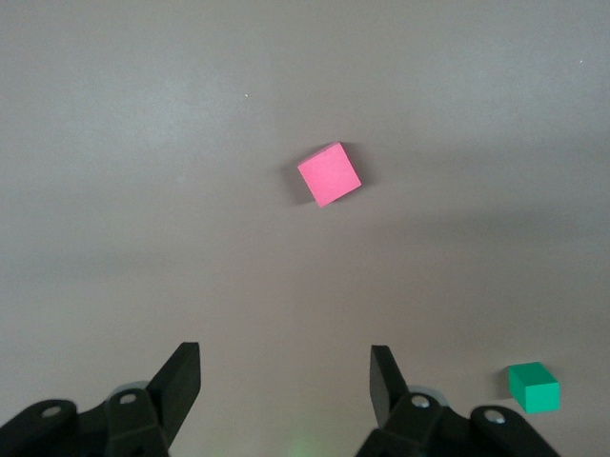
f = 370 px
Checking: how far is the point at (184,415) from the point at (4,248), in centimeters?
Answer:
57.8 centimeters
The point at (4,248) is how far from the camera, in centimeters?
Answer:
54.4 centimeters
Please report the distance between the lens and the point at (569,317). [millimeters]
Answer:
563 millimeters
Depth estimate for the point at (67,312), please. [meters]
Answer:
0.571 meters
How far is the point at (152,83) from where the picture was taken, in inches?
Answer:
19.0 inches
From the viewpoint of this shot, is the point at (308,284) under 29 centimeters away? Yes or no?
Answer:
no
